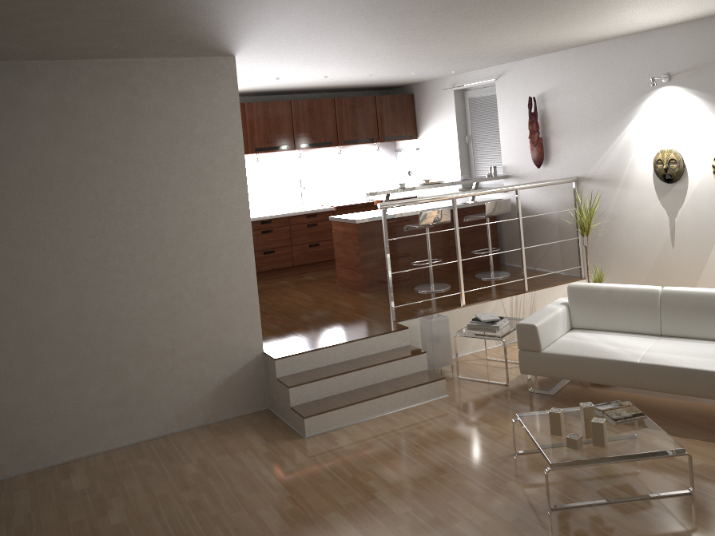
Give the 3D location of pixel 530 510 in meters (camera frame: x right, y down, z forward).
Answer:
(0.92, 1.27, 3.92)

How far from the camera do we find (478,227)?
8147 millimetres

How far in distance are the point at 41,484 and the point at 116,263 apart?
1.50 meters

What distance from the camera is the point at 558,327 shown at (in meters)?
5.55

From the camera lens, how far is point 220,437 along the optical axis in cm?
531

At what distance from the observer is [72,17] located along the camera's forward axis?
3.47 m

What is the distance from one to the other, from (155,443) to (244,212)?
1.80 meters

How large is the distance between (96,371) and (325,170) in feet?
17.1

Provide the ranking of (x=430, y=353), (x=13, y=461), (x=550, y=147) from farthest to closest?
(x=550, y=147)
(x=430, y=353)
(x=13, y=461)

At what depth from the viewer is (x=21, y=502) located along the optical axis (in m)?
4.60

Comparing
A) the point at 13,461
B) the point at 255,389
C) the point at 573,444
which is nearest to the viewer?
the point at 573,444

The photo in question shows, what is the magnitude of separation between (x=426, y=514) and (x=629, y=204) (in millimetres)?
3883

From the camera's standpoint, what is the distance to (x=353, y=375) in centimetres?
555

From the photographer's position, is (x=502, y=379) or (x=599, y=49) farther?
(x=599, y=49)

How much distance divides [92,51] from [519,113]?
4.78m

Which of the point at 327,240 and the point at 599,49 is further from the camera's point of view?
the point at 327,240

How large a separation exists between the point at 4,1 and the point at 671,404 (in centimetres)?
482

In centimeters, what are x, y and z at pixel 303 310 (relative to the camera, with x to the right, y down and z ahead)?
(-53, 41, 702)

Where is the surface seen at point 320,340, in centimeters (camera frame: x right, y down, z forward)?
(-30, 58, 588)

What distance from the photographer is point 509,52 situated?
262 inches

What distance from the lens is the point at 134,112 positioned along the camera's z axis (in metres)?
5.04

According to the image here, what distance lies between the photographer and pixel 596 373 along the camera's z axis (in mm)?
5061
